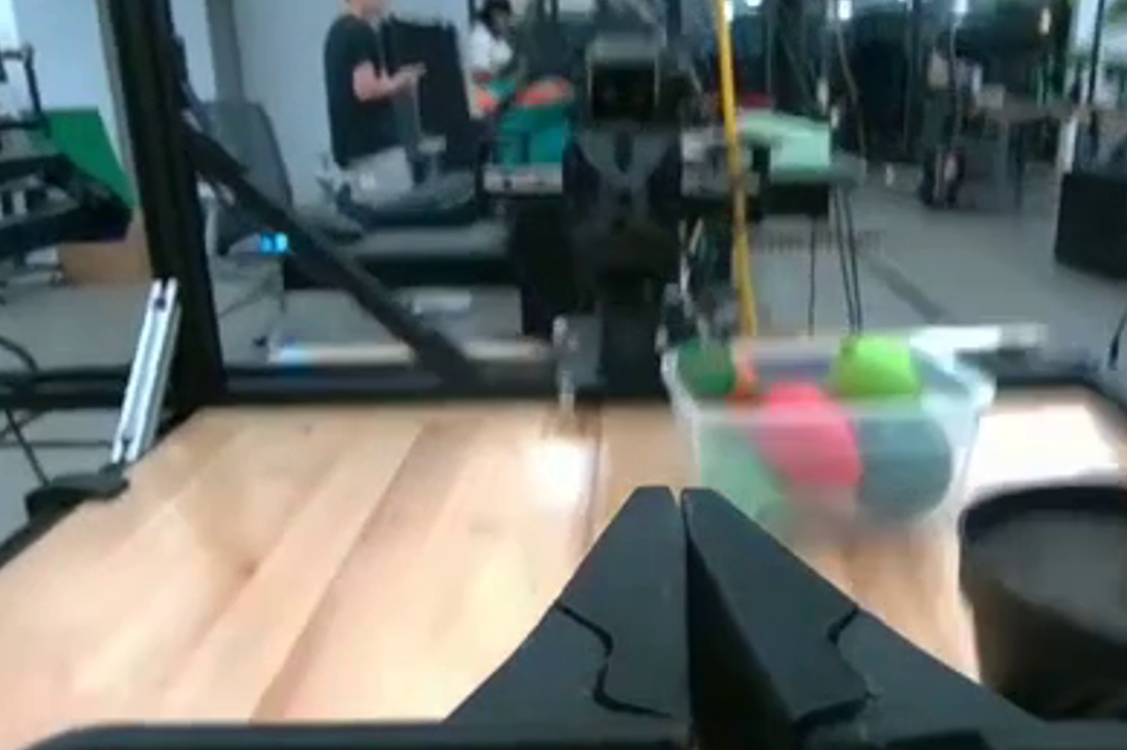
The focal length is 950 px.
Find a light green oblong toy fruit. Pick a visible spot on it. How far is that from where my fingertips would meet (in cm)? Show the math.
Where the fingertips would meet: at (691, 526), depth: about 10.9 cm
Light green oblong toy fruit: at (876, 363), depth: about 55.5 cm
Forward = object depth - fingertip depth = 55.5 - 10.9 = 44.6 cm
Right of the fingertips: about 15.2 cm
Down from the fingertips: about -2.0 cm
Straight-line distance = sqrt(forward^2 + right^2 + down^2) = sqrt(44.6^2 + 15.2^2 + (-2.0)^2) = 47.2 cm
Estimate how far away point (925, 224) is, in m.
5.261
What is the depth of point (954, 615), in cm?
45.2
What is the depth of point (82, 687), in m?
0.418
